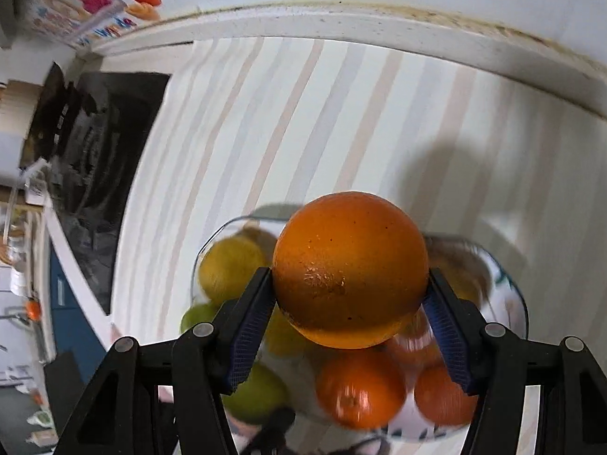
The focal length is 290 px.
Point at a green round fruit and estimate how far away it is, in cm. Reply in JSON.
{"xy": [262, 392], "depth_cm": 15.8}
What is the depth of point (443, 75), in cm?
21.0
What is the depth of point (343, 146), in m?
0.230
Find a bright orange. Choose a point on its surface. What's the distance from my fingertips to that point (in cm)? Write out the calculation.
Where the fingertips would meet: at (349, 278), depth ≈ 12.9 cm
Bright orange: at (351, 257), depth ≈ 9.0 cm
Ahead = object depth − fingertip depth = 9.0 − 12.9 = -3.9 cm
Right of the fingertips ≈ 0.0 cm
Down from the fingertips ≈ -1.8 cm
Distance = √(ahead² + right² + down²) = √((-3.9)² + 0.0² + (-1.8)²) = 4.3 cm
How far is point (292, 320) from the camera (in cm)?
10.0
